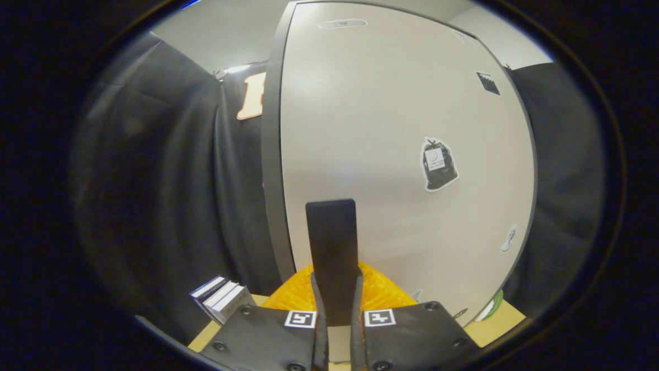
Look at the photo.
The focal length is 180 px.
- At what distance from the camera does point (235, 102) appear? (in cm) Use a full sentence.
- Relative to the camera, point (235, 102) sits at a depth of 79.3 cm.
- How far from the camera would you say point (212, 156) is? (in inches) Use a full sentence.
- The z-distance from the camera to point (212, 156) is 31.9 in.
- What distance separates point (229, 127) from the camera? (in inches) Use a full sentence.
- In this image, the depth of point (229, 127) is roughly 31.0 in.
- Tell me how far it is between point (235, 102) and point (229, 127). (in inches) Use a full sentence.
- From point (235, 102) to point (229, 127) it is 6.9 in.
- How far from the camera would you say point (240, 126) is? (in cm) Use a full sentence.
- Point (240, 126) lies at roughly 78.5 cm from the camera.
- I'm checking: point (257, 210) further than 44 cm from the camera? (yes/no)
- yes
